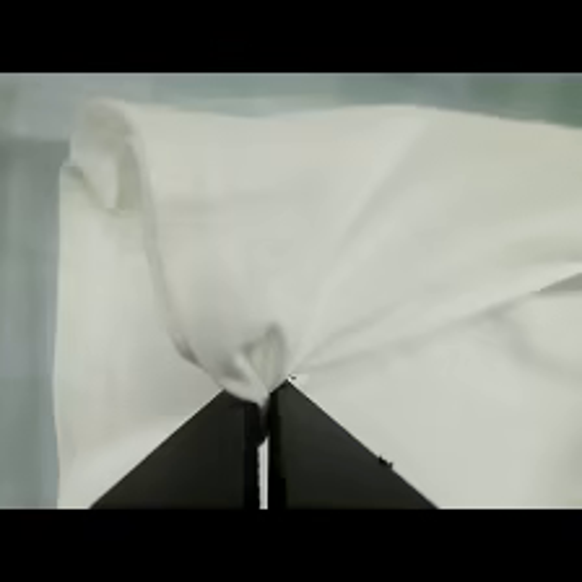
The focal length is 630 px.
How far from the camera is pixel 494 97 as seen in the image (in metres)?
0.301

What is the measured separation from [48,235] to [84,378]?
5.0 centimetres

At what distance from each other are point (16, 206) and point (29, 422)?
0.071m

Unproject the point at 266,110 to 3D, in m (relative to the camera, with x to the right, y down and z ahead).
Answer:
(-0.002, -0.069, 0.226)

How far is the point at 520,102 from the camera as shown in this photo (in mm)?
316

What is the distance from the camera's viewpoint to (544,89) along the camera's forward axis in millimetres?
324

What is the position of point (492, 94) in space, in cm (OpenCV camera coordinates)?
(10.6, -9.9, 30.0)

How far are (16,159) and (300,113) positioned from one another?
0.342 ft

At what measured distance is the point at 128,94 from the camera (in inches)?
7.62

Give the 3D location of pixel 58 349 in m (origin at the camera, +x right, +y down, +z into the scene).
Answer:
(-0.070, 0.016, 0.205)

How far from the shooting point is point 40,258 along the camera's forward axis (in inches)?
7.63

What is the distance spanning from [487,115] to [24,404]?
0.791 ft

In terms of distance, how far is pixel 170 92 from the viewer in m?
0.201

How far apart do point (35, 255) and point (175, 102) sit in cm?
6.7

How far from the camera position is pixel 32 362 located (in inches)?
7.91

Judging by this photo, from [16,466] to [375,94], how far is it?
19.5cm

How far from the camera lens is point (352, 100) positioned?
24.8cm

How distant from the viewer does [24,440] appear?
20.7cm
